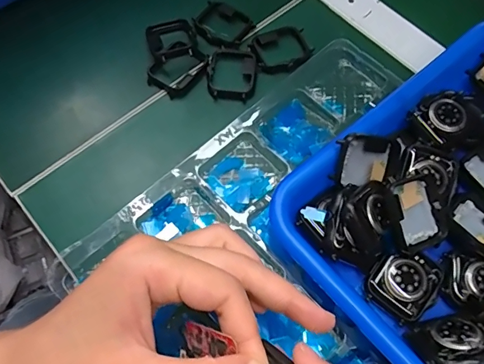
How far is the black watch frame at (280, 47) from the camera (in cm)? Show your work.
Opposite edges: (257, 65), (306, 41)
Real size ~ 4.4 cm
Size in the image = sqrt((306 - 257)**2 + (65 - 41)**2) = 55 px
Focal length ~ 420 px
Depth = focal length * real size / size in the image = 420 * 4.4 / 55 = 33.6 cm
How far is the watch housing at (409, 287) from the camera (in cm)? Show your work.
Opposite edges: (375, 265), (431, 305)
Real size ~ 4.0 cm
Size in the image = sqrt((431 - 375)**2 + (305 - 265)**2) = 69 px
Depth = focal length * real size / size in the image = 420 * 4.0 / 69 = 24.3 cm
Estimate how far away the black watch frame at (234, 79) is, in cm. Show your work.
Opposite edges: (231, 50), (231, 100)
Real size ~ 3.9 cm
Size in the image = 100 - 50 = 50 px
Depth = focal length * real size / size in the image = 420 * 3.9 / 50 = 32.8 cm
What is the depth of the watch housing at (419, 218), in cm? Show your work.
Opposite edges: (419, 174), (419, 251)
Real size ~ 4.6 cm
Size in the image = 251 - 174 = 77 px
Depth = focal length * real size / size in the image = 420 * 4.6 / 77 = 25.1 cm
